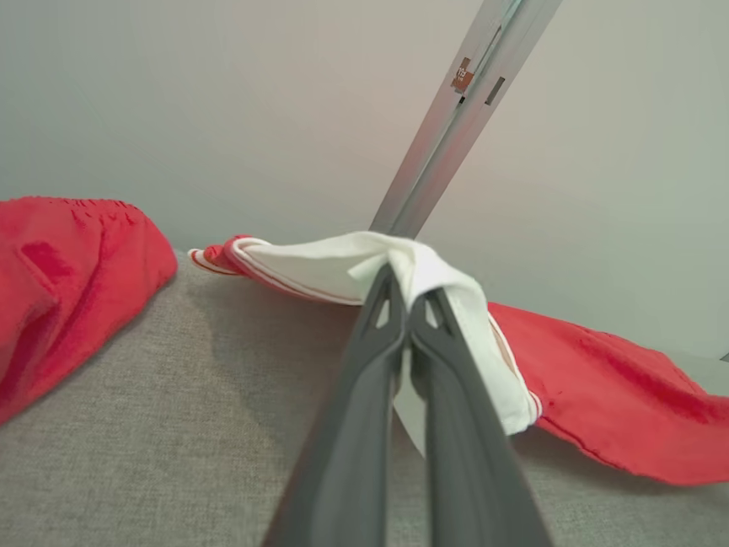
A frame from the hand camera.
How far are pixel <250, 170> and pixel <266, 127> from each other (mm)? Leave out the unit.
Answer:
59
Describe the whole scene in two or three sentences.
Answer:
A pair of dark gripper fingers reaches up from the bottom of the view and holds a fold of white cloth with red parts and striped edging. Red fabric lies on the grey, textured surface at the left and right. Behind it are pale, plain panels with a slanted metal post between them.
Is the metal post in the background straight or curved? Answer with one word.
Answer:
Straight
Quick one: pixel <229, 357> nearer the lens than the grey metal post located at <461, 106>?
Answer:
yes
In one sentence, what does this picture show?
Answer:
A dark gripper pinches a piece of white and red fabric above a grey surface, with more red cloth to either side.
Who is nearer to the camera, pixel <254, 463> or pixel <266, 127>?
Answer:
pixel <254, 463>
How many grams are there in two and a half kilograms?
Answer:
There are 2,500 grams in two and a half kilograms.
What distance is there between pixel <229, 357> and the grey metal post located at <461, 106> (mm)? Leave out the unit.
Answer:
409
